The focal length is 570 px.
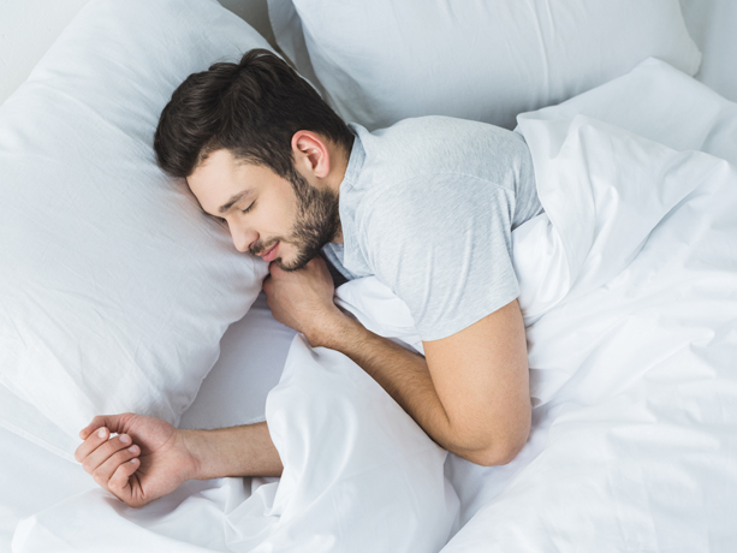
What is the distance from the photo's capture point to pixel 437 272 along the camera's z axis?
2.70 feet

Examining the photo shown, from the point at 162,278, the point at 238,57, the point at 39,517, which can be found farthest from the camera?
the point at 238,57

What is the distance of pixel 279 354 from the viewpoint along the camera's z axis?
106 cm

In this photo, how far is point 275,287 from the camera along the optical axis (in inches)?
43.2

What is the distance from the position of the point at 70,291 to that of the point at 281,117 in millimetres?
430

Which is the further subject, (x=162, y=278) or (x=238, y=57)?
(x=238, y=57)

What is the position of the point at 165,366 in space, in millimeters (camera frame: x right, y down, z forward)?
(-294, 130, 837)

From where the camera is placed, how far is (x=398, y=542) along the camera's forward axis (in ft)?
2.44

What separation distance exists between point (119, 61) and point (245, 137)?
0.74ft

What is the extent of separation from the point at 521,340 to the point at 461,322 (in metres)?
0.11

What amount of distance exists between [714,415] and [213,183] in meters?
0.80

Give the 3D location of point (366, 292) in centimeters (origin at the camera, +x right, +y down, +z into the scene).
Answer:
(0, 3, 105)

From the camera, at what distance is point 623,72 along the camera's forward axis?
1.19 metres

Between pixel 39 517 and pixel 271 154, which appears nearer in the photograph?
pixel 39 517

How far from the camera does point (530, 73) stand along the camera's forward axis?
3.72ft

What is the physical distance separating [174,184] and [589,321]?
0.70 m

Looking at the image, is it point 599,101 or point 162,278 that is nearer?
point 162,278

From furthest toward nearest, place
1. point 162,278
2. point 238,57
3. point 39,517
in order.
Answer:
1. point 238,57
2. point 162,278
3. point 39,517

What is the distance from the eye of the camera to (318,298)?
1.08m

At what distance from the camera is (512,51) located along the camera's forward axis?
1103 mm

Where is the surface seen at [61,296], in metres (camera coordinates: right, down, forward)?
(-0.41, 0.03, 0.77)

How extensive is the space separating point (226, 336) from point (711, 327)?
30.5 inches

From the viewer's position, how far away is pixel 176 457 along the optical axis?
31.8 inches
